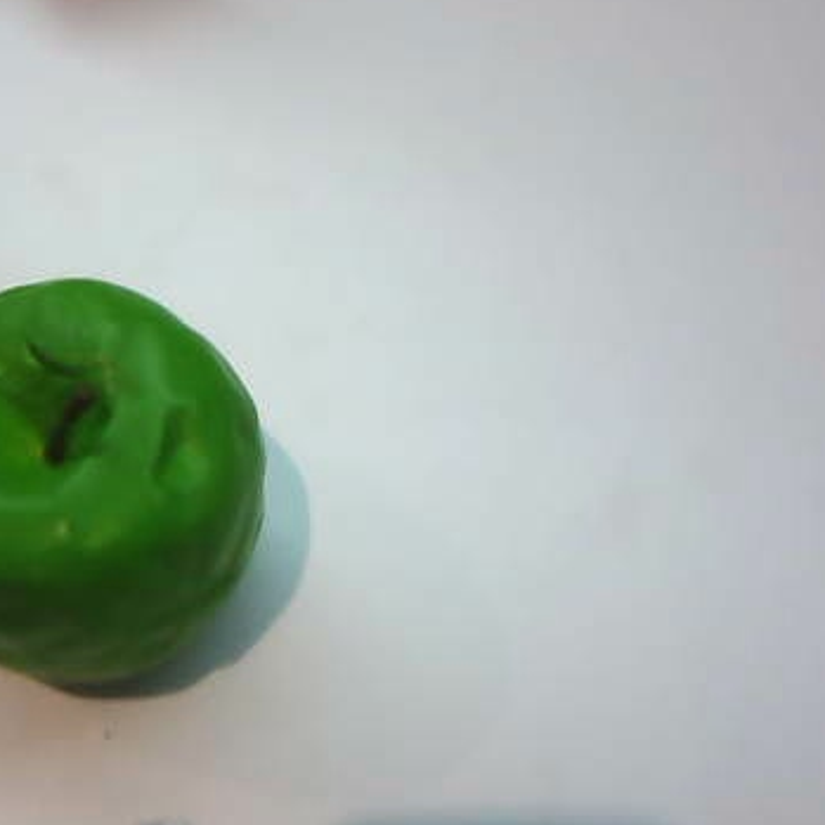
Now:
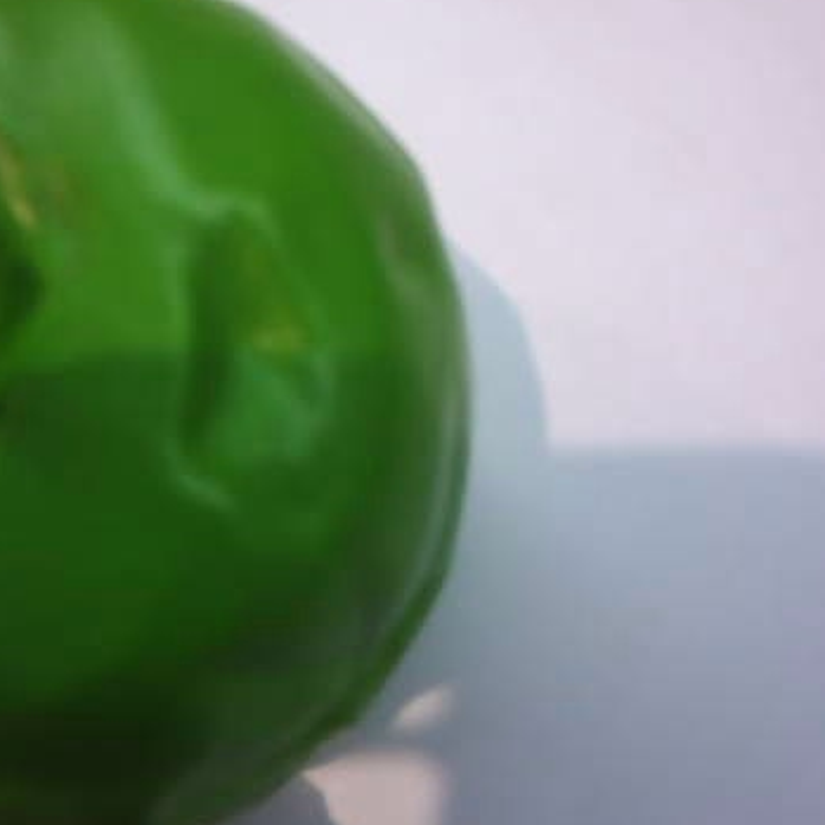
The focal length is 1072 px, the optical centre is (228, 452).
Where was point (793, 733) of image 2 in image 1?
[420, 572]
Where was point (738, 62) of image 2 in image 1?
[381, 281]
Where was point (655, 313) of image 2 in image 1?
[350, 389]
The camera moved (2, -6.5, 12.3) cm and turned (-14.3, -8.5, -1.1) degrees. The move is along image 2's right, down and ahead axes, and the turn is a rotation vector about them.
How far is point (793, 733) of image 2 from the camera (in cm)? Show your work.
Match in image 1: (420, 572)
Lens distortion: small
With the camera's turn undone = (420, 572) rotated by (14.3, 8.5, 1.1) degrees = (592, 307)
Parallax in y = 307 - 733 = -426 px
Pixels from centre = 307 - 452 = -145 px
Depth = (focal length × move down - pixels from centre × move ahead) / parallax = (1072 × (-6.5) - (-145) × 12.3) / (-426) = (-6968 - (-1783.5)) / (-426) = -5184.5 / (-426) = 12.2 cm
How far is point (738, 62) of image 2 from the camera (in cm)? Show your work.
Match in image 1: (381, 281)
Lens distortion: small
With the camera's turn undone = (381, 281) rotated by (14.3, 8.5, 1.1) degrees = (574, -18)
Parallax in x = 574 - 738 = -164 px
Pixels from centre = 574 - 228 = 346 px
Depth = (focal length × move right - pixels from centre × move ahead) / parallax = (1072 × 2 - 346 × 12.3) / (-164) = (2144 - 4255.8) / (-164) = -2111.8 / (-164) = 12.9 cm
